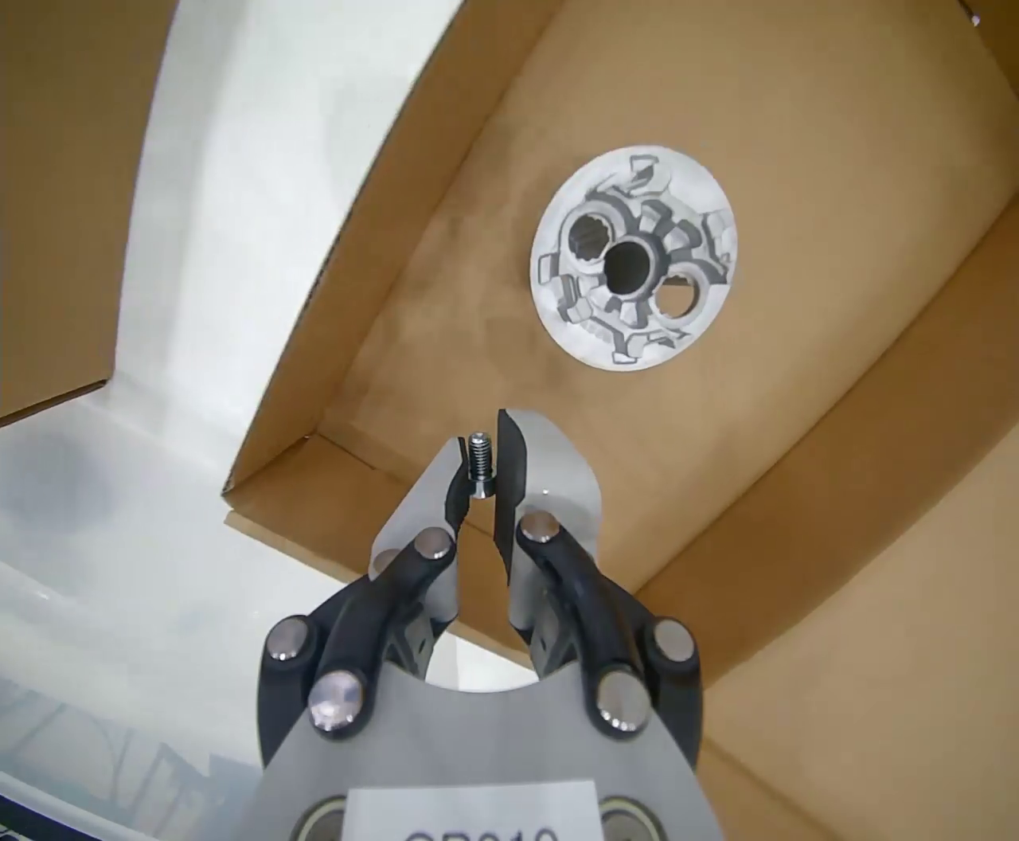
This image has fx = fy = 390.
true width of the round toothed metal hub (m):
0.058
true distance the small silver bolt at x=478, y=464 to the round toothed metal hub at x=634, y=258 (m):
0.075
